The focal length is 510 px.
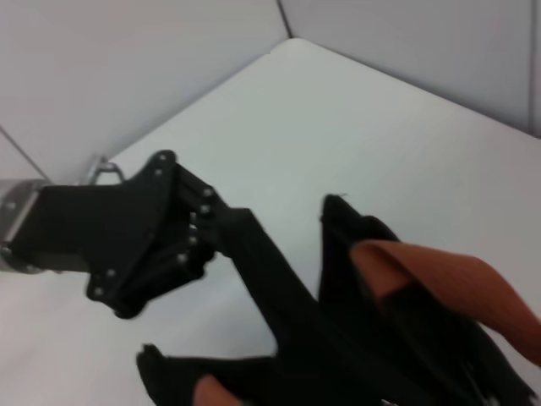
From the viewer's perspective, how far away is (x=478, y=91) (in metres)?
0.530

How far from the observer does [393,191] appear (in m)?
0.498

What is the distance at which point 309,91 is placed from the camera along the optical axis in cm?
66.1

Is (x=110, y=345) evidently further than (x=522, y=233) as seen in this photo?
Yes

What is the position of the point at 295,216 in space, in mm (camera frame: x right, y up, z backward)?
(20, -12, -520)

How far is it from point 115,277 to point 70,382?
32.4 cm

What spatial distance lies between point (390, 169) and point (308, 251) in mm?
123

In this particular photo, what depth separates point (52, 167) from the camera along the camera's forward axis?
2.310 feet

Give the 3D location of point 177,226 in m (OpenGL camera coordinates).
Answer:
(-0.043, -0.010, -0.224)

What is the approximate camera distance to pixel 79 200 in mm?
243

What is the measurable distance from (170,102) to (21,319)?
352 mm

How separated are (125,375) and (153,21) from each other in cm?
45.0

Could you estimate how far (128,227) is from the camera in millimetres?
223

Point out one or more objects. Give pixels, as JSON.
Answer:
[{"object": "bag", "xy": [338, 338]}]

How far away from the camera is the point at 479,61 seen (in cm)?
49.9

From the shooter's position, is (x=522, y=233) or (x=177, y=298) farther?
(x=177, y=298)

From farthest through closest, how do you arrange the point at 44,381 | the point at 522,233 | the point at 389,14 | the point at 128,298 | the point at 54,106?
the point at 54,106 → the point at 389,14 → the point at 44,381 → the point at 522,233 → the point at 128,298

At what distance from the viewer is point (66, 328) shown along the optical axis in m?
0.529
